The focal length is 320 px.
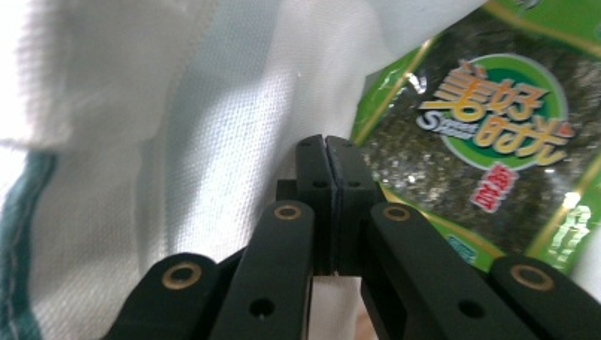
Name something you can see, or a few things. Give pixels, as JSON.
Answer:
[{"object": "cloth bag", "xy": [209, 103]}]

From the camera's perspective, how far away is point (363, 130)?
14.2cm

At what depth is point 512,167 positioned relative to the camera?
13.3 centimetres

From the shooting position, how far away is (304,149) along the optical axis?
4.40 inches

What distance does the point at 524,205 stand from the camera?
0.429 ft

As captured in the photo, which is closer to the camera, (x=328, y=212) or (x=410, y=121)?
(x=328, y=212)

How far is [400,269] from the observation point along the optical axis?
62 millimetres

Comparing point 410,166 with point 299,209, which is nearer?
point 299,209

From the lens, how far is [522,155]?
0.133 m

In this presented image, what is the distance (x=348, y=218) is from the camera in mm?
86

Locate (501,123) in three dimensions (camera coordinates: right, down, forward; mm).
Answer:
(85, -20, 136)

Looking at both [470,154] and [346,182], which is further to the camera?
[470,154]

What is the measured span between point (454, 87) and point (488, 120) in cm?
2.0

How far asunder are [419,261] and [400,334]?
19 mm

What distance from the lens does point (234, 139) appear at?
0.110 meters

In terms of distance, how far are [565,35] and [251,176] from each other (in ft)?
0.461

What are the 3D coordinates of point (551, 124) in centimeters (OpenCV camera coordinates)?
(10.3, -1.9, 13.2)

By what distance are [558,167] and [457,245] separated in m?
0.052
